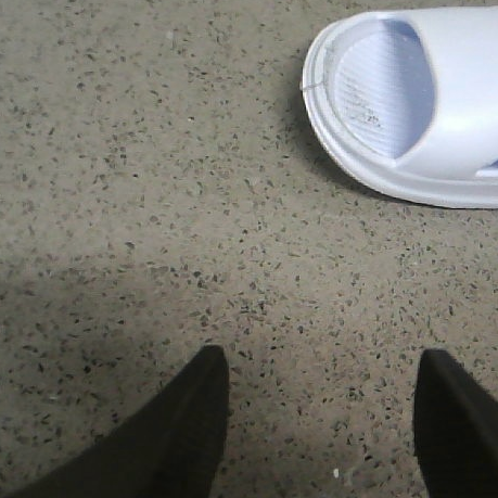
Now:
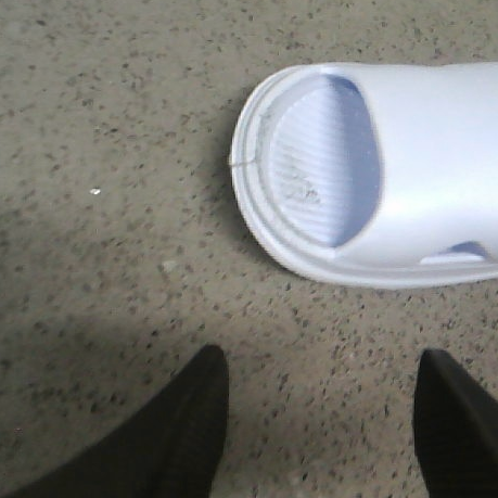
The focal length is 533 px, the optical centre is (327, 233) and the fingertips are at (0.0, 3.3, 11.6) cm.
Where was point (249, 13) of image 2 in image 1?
out of view
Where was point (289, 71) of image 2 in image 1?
[349, 18]
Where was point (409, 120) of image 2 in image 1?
[460, 49]
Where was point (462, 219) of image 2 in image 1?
out of view
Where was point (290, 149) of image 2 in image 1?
[353, 81]
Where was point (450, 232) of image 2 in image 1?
out of view
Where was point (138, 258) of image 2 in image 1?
[228, 173]
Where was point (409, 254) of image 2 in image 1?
[464, 163]
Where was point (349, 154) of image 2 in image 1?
[407, 91]
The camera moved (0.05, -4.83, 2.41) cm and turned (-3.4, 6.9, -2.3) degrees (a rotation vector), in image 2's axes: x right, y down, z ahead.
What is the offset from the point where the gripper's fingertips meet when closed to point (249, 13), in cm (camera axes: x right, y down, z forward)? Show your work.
In image 1: out of view, so can't triangulate
Estimated depth ≈ 24.4 cm
Right of the camera = (x - centre x) · depth / focal length = (249 - 327) · 24.4 / 533 = -3.6 cm
Down from the camera = (y - centre y) · depth / focal length = (13 - 233) · 24.4 / 533 = -10.1 cm
From the fingertips = (right, down, depth) - fingertips = (-3.6, -10.1, 24.4) - (0.0, 3.3, 11.6) = (-3.6, -13.4, 12.8) cm
If I closed now, would that point be between the fingertips? no
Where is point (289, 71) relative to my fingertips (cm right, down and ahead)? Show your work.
In image 1: (349, 18)
Lens distortion: small
With the camera's turn undone = (349, 18) rotated by (3.4, -6.9, 2.3) degrees = (294, -20)
Parallax in y = -20 - 71 = -91 px
Pixels from centre = -20 - 233 = -253 px
Depth = (focal length · move down - pixels from centre · move ahead) / parallax = (533 · (-4.83) - (-253) · 2.41) / (-91) = (-2574.39 - (-609.73)) / (-91) = -1964.66 / (-91) = 21.6 cm
Right of the camera = (x - centre x) · depth / focal length = (289 - 327) · 21.6 / 533 = -1.5 cm
Down from the camera = (y - centre y) · depth / focal length = (71 - 233) · 21.6 / 533 = -6.6 cm
From the fingertips = (right, down, depth) - fingertips = (-1.5, -6.6, 21.6) - (0.0, 3.3, 11.6) = (-1.5, -9.9, 10.0) cm
If I closed now, would that point be between the fingertips? no
